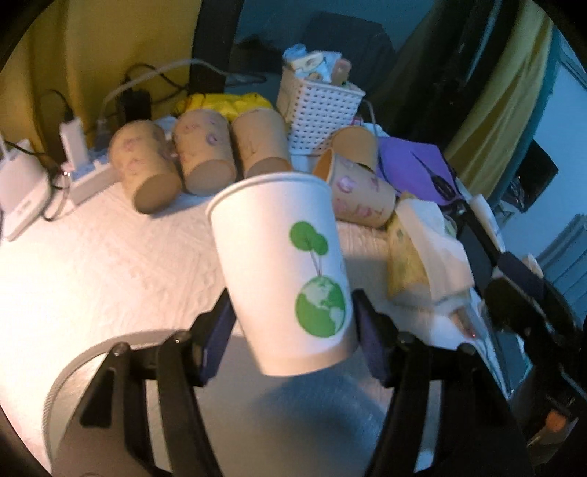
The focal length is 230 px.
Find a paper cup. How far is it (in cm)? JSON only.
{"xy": [274, 224], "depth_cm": 9.4}
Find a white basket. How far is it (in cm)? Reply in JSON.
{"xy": [314, 108], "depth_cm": 25.9}
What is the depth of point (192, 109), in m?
0.213
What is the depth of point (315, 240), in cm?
9.7
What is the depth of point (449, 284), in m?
0.164
